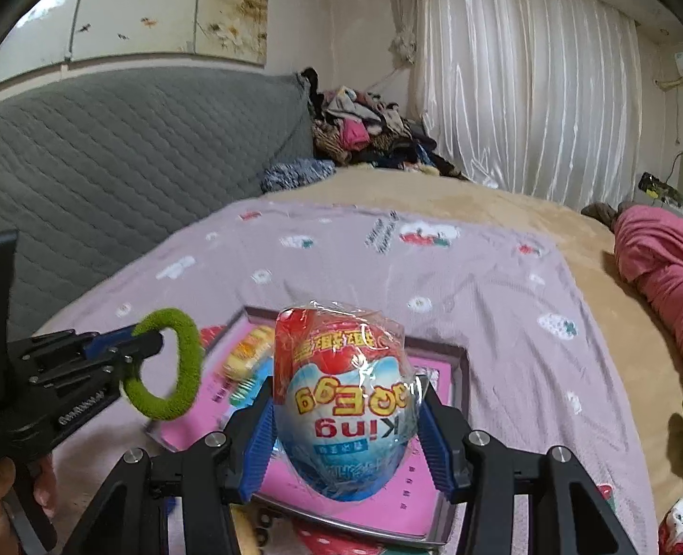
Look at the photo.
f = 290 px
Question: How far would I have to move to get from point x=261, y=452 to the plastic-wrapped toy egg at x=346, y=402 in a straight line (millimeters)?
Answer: 32 mm

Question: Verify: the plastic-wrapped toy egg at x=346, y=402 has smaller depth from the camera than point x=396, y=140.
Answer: yes

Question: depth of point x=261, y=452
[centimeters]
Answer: 7.6 cm.

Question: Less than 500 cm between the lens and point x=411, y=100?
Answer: yes

